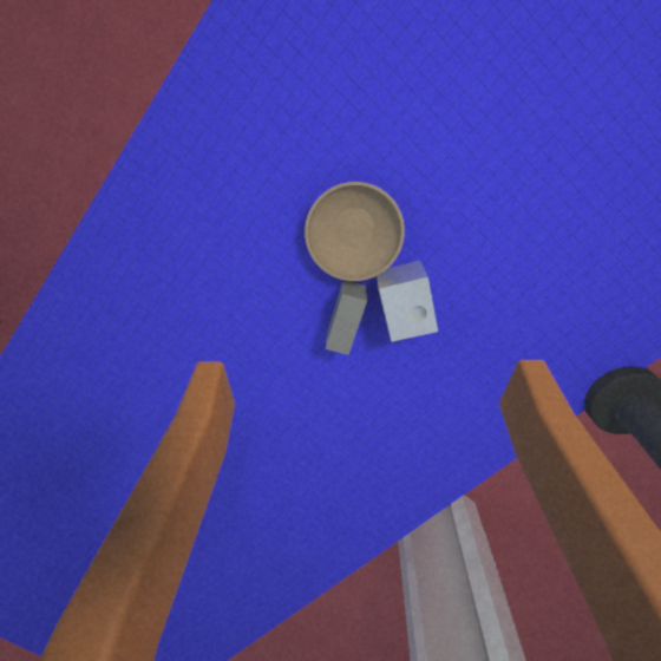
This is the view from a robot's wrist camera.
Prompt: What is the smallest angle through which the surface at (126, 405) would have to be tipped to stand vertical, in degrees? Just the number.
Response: 90

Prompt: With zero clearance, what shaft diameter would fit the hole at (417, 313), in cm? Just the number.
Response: 1.9

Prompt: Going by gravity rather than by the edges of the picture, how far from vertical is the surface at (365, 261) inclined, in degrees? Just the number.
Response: 52

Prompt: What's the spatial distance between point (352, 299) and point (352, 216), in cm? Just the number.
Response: 8.9

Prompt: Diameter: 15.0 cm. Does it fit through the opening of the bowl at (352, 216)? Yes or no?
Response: No.

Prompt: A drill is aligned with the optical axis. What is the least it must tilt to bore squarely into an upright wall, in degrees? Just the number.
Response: 64

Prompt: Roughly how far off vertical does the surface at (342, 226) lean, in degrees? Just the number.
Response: 90

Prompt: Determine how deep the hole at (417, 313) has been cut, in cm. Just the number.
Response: 0.9

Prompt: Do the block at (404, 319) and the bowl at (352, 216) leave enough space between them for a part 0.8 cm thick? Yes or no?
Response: No.

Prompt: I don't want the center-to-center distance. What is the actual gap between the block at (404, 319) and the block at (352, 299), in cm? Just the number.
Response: 1.5

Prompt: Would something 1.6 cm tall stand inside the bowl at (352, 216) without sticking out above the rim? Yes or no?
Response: Yes.

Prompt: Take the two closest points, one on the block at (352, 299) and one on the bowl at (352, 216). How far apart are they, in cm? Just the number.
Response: 0.9

